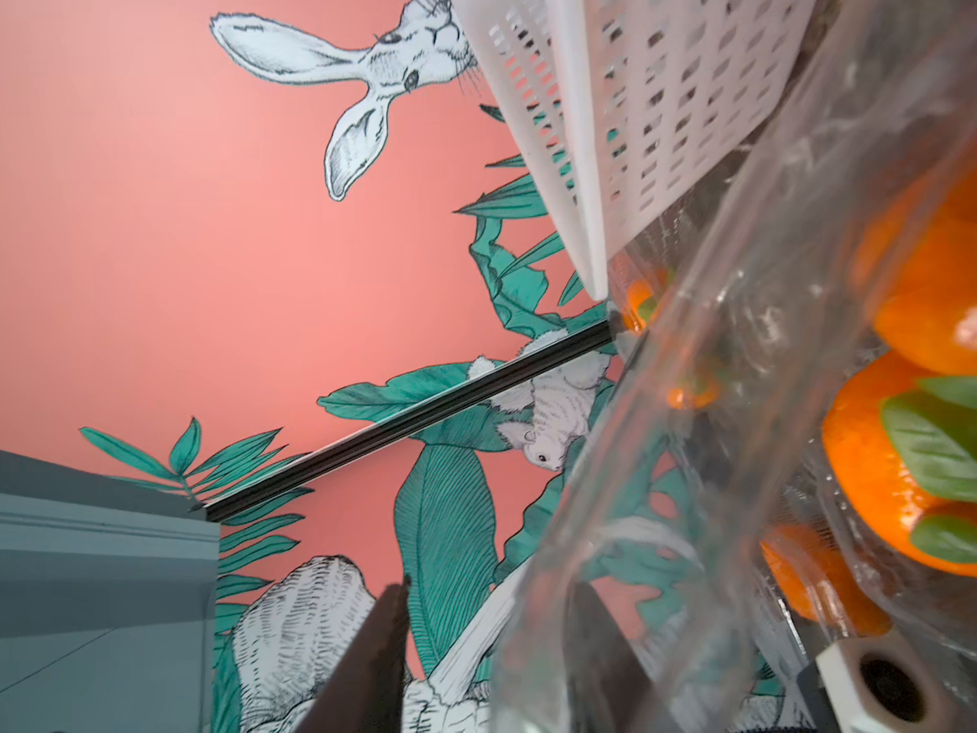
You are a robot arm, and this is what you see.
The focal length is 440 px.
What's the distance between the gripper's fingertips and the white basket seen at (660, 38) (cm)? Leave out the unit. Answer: 13.4
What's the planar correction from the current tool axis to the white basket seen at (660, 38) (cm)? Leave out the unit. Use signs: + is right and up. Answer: [4.4, 10.5]
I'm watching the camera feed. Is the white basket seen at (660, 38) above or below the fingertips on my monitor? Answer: above
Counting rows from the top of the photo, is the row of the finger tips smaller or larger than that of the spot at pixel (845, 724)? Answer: smaller
